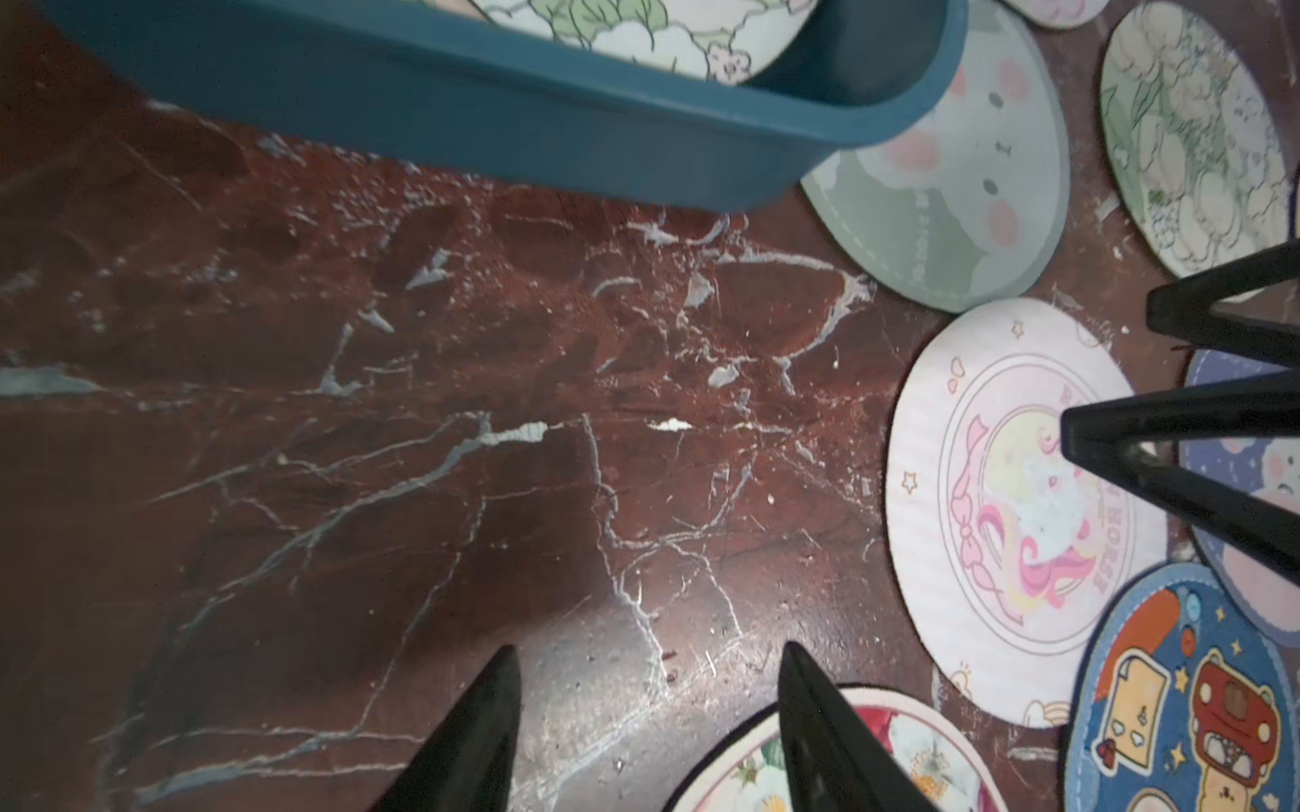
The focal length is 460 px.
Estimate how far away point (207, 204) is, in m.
0.131
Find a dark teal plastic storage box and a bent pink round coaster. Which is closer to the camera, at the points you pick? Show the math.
Dark teal plastic storage box: at (390, 77), depth ≈ 9.5 cm
Bent pink round coaster: at (1017, 539), depth ≈ 20.7 cm
Comparison: 9.5 < 20.7
Answer: dark teal plastic storage box
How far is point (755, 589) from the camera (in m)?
0.168
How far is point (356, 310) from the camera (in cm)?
13.9
